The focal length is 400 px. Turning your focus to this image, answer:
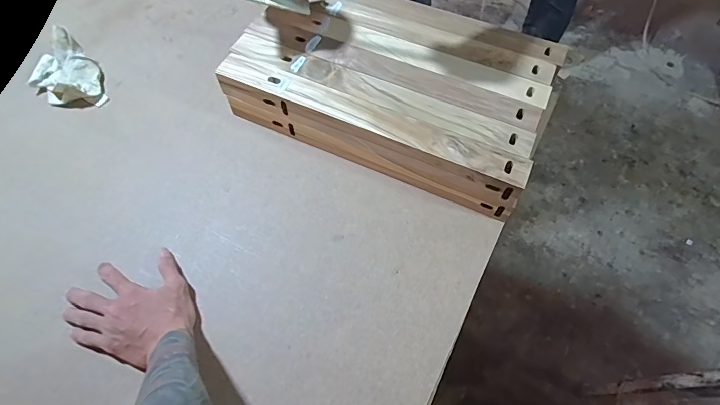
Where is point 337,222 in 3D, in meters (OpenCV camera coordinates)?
(-0.031, 0.028, 0.554)

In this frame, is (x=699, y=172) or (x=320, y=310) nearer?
(x=320, y=310)

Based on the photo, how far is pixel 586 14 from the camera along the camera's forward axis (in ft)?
7.207

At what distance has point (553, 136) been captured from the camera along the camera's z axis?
69.36 inches

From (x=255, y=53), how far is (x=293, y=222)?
0.847ft

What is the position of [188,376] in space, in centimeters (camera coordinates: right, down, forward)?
(-14.3, 14.5, 33.1)

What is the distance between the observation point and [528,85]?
1.848 ft

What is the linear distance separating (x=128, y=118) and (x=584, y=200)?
162.3 cm

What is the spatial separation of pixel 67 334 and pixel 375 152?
0.454 m

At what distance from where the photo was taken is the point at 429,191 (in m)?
0.576

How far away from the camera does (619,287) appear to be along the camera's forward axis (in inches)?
56.97

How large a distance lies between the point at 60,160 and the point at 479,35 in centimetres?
66.6

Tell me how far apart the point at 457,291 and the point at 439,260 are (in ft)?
0.157

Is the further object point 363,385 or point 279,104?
point 279,104

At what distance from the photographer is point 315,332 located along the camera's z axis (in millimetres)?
486

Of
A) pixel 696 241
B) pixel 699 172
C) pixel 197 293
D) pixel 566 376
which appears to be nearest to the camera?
pixel 197 293

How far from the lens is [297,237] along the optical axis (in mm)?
543

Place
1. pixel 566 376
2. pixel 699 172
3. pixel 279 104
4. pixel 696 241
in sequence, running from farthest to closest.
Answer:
pixel 699 172 > pixel 696 241 > pixel 566 376 > pixel 279 104

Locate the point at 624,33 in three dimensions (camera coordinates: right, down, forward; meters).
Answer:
(1.409, -0.900, 2.113)

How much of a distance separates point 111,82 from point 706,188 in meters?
2.126

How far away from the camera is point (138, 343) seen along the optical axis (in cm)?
44.9

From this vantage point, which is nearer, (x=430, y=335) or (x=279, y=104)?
(x=430, y=335)

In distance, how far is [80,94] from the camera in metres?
0.633
